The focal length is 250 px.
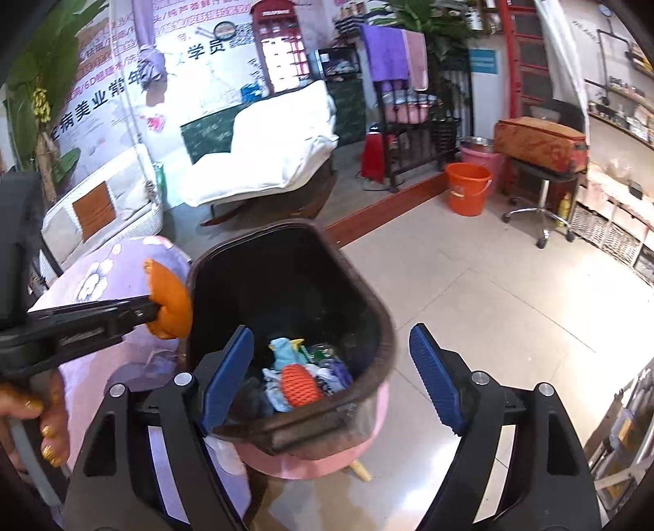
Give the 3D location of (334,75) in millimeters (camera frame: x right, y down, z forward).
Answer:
(31, -2033, 2152)

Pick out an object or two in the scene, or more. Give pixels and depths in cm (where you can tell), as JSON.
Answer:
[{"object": "peel", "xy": [170, 304], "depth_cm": 14.7}, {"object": "purple cloth", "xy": [102, 282]}]

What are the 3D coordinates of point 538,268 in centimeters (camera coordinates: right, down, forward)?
(101.9, 1.8, 92.9)

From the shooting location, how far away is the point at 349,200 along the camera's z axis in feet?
4.747

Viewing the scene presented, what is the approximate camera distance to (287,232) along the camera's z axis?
388mm

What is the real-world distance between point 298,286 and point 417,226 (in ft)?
3.611

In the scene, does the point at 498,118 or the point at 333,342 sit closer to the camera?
the point at 333,342

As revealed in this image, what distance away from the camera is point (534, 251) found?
1013 millimetres

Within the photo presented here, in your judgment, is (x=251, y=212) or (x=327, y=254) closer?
(x=327, y=254)

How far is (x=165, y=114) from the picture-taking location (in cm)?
174.6

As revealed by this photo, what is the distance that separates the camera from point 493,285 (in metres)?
0.936

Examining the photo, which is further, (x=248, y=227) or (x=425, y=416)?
(x=248, y=227)

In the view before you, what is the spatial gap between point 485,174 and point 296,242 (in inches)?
55.60

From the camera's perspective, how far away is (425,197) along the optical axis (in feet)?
5.094

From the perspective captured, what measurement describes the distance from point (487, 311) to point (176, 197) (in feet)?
9.104

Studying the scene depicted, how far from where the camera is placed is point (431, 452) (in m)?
0.520

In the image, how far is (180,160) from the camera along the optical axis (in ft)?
6.808

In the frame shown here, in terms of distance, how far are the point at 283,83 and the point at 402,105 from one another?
170.8cm
